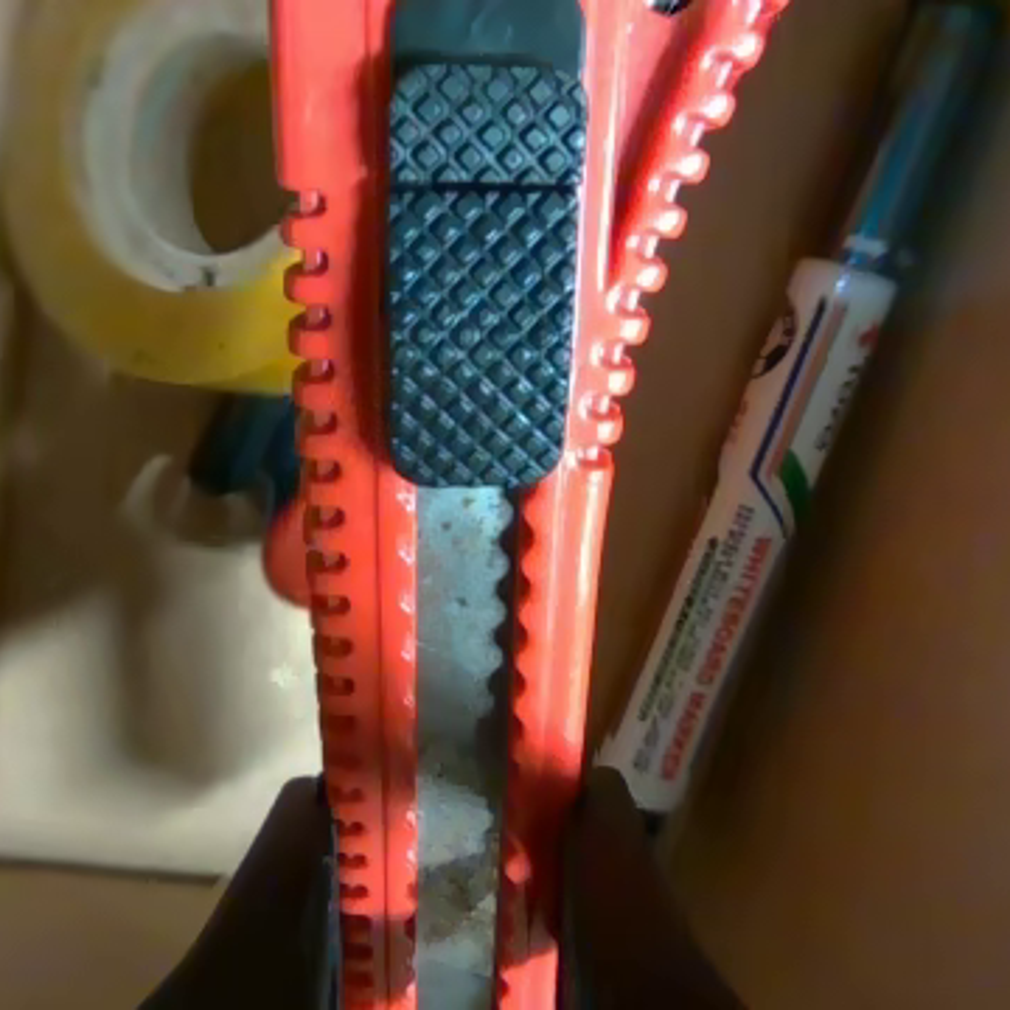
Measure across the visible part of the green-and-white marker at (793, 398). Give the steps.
Actual size ≈ 1.5 cm
Edge pixels: (751, 381), (842, 419)
Size in pixels = √((842 − 751)² + (419 − 381)²) = 99 px
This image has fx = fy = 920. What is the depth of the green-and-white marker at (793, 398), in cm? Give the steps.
Depth = focal length × actual size / size in pixels = 920 × 1.5 / 99 = 13.9 cm
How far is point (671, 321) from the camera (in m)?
0.14
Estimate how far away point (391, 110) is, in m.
0.06
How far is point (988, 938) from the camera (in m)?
0.11
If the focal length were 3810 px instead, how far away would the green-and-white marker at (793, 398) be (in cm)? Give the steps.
Depth = focal length × actual size / size in pixels = 3810 × 1.5 / 99 = 57.7 cm
